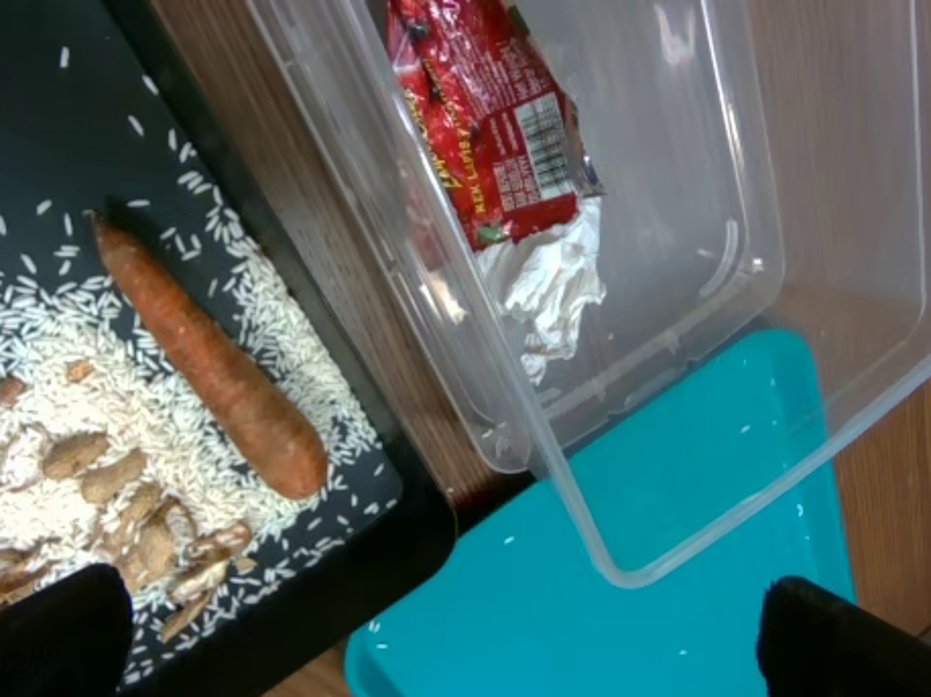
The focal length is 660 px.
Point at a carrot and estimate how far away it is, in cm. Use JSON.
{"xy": [263, 419], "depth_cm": 24.4}
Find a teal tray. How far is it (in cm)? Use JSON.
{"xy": [519, 647], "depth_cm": 37.5}
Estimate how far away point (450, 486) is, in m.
0.322
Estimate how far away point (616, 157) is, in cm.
29.4
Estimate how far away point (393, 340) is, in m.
0.284
